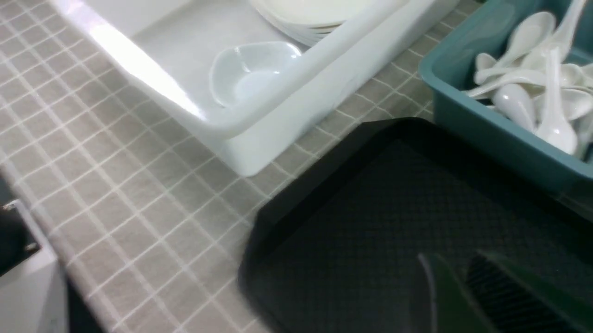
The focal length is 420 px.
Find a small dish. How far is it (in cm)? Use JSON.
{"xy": [248, 65], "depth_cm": 57.9}
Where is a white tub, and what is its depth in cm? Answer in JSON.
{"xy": [161, 37], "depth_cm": 64.5}
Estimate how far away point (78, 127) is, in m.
0.560
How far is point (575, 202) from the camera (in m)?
0.476
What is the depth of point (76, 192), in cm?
50.6
